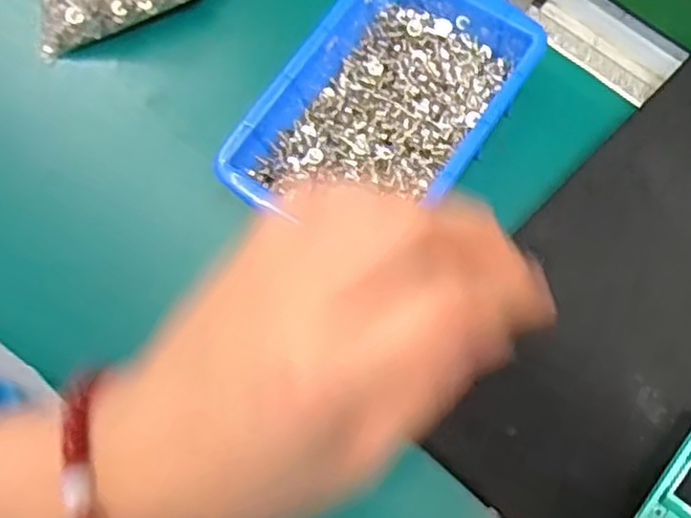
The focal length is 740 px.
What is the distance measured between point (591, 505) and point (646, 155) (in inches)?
6.44

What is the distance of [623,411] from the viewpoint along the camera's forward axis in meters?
0.314

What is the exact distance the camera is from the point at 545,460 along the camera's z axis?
1.040 feet

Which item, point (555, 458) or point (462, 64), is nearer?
point (555, 458)

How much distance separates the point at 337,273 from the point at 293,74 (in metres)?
0.162

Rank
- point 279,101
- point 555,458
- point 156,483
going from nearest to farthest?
point 156,483 < point 555,458 < point 279,101

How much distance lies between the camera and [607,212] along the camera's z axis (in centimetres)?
34.0

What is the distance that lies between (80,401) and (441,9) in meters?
0.253

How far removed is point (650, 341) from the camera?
12.65 inches

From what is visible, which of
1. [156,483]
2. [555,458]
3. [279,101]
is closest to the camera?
[156,483]

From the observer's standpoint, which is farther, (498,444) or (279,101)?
(279,101)

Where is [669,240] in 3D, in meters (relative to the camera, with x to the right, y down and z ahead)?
(0.153, -0.008, 0.331)

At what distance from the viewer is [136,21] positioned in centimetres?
42.1

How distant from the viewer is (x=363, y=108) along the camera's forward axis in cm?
38.3

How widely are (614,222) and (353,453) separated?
0.174 m

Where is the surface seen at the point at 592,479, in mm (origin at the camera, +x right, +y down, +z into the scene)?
(106, 94, 311)

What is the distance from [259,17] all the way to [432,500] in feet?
0.977

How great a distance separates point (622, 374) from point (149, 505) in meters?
0.197

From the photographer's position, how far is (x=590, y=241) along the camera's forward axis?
338 millimetres

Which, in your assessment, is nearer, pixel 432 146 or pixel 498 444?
pixel 498 444

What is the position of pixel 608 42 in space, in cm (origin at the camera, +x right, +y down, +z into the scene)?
(14.6, -12.1, 39.0)

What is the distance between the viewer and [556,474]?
31.5cm

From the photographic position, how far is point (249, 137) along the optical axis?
0.355m
